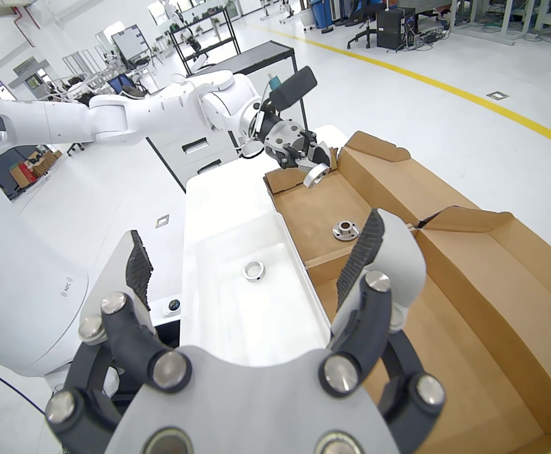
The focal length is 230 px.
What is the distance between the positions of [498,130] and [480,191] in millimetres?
644

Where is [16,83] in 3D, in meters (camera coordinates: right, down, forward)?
(-5.812, -3.230, 4.131)

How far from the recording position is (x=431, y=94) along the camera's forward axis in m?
2.034

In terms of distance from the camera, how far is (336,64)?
10.226ft

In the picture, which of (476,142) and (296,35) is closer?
(476,142)

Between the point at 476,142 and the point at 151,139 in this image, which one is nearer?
the point at 151,139

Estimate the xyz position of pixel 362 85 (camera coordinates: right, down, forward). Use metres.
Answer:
(0.976, -1.593, 2.506)

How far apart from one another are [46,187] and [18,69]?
12.690 feet

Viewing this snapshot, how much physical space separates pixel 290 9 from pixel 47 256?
699.4 cm

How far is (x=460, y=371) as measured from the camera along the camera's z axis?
324mm

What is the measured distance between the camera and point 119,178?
2666 mm

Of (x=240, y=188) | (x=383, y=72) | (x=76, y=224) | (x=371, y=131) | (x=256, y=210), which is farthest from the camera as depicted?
(x=383, y=72)

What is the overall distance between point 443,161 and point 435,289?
1510 mm

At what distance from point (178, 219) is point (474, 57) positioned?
11.285 ft

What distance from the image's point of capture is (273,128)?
39.4 centimetres

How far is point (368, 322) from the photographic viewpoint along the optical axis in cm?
6.9

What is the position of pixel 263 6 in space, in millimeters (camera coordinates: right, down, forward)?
(-302, -5415, 5110)

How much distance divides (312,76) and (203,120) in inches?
9.60

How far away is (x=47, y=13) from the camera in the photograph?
4045 mm

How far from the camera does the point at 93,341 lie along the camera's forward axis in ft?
0.231

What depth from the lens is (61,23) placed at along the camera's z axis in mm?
4255

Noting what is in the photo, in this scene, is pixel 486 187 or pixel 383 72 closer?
pixel 486 187

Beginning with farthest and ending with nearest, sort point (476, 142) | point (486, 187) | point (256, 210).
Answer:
1. point (476, 142)
2. point (486, 187)
3. point (256, 210)
